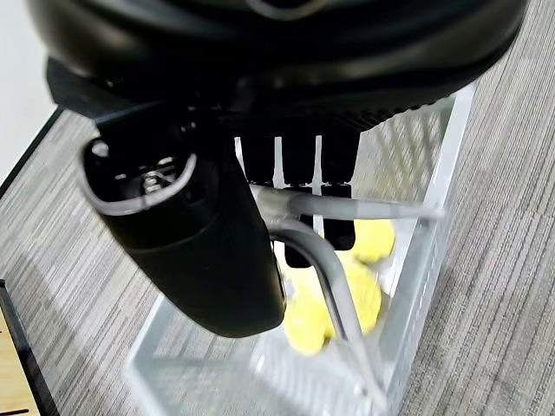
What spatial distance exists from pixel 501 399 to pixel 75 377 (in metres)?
1.230

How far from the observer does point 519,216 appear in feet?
1.727

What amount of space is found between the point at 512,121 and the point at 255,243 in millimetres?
800

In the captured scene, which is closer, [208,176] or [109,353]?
[208,176]

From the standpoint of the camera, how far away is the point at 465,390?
45.9 centimetres

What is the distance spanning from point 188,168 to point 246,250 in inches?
1.09

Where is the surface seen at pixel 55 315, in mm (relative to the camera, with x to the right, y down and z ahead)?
(-967, 435, 1143)

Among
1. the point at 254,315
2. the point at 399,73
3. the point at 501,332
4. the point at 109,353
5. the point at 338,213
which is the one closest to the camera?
the point at 399,73

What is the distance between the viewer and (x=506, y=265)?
0.503 meters

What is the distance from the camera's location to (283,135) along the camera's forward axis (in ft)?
0.297

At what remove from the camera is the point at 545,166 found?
0.538 metres

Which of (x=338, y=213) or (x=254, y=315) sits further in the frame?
(x=338, y=213)

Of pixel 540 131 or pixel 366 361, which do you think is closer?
pixel 366 361

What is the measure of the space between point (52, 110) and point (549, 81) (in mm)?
2751

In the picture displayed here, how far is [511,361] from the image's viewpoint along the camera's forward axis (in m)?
0.446

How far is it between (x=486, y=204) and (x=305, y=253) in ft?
2.071

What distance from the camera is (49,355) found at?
104.5 centimetres

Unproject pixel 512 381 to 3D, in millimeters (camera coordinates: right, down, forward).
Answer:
(397, 279, 435)

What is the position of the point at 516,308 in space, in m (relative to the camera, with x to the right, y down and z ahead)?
(0.434, 0.167, 0.471)

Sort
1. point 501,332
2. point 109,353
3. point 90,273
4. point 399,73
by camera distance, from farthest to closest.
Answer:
point 90,273 → point 109,353 → point 501,332 → point 399,73

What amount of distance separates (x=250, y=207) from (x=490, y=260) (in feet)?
2.057

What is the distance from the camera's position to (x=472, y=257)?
534 millimetres

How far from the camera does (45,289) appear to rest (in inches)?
50.30
